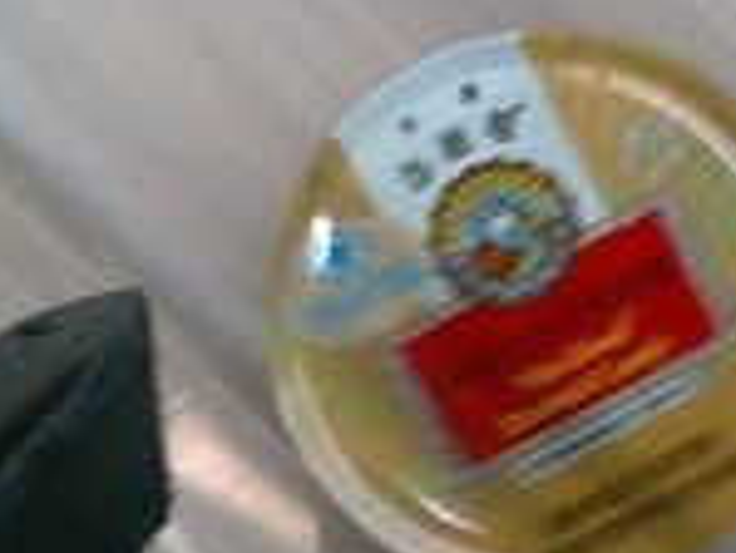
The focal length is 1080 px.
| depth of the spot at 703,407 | 13.0 centimetres |
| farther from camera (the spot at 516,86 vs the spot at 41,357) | the spot at 516,86 |
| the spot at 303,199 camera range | 13.6 centimetres |
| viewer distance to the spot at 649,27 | 15.5 centimetres |
